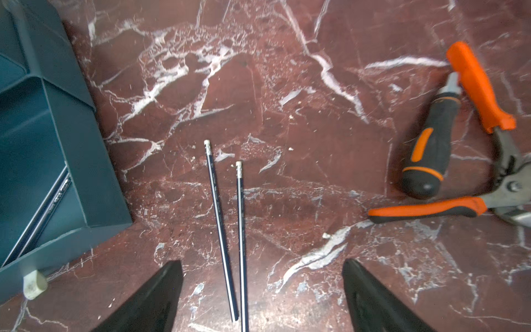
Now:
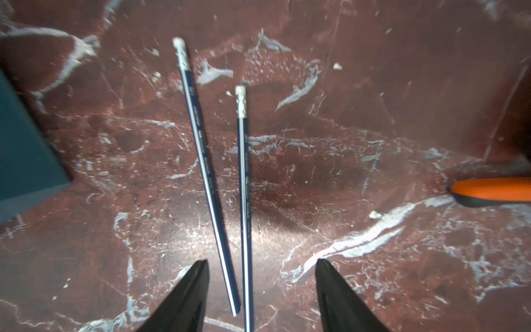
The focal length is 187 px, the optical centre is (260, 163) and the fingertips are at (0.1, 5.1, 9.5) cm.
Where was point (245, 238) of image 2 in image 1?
[242, 256]
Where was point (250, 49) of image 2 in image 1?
[243, 143]
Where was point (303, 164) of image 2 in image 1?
[277, 204]
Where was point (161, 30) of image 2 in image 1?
[198, 136]
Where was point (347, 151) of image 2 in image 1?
[302, 194]
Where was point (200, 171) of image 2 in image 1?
[214, 211]
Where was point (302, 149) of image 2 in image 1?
[275, 195]
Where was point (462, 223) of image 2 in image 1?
[384, 238]
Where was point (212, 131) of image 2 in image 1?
[222, 187]
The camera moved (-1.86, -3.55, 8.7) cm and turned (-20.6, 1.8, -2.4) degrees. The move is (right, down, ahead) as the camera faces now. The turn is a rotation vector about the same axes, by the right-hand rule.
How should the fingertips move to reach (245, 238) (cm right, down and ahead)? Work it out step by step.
In image 1: (242, 256)
Lens distortion: small
Corrected for the turn = (242, 256) rotated by (20.6, -1.8, 2.4) degrees = (236, 181)
Disparity in y = 181 - 238 = -57 px
Pixels from centre = 181 - 163 = 18 px
Depth = (focal length * move down - pixels from centre * move ahead) / disparity = (187 * (-3.55) - 18 * 8.7) / (-57) = (-663.85 - 156.6) / (-57) = -820.45 / (-57) = 14.4 cm
Right of the camera ≈ -1.2 cm
Down from the camera ≈ 5.4 cm
Offset = (right, down, depth) - fingertips = (-1.2, 5.4, 14.4) - (0.1, 5.1, 9.5) = (-1.3, 0.3, 4.9) cm
Between the fingers? no
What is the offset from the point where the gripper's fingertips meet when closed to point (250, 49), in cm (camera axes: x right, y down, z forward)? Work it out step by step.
In image 1: (243, 143)
Lens distortion: small, but non-square pixels can throw off triangulation
Depth ≈ 12.6 cm
Right of the camera ≈ -0.7 cm
Down from the camera ≈ -7.2 cm
Offset = (right, down, depth) - fingertips = (-0.7, -7.2, 12.6) - (0.1, 5.1, 9.5) = (-0.8, -12.3, 3.1) cm
Between the fingers? no
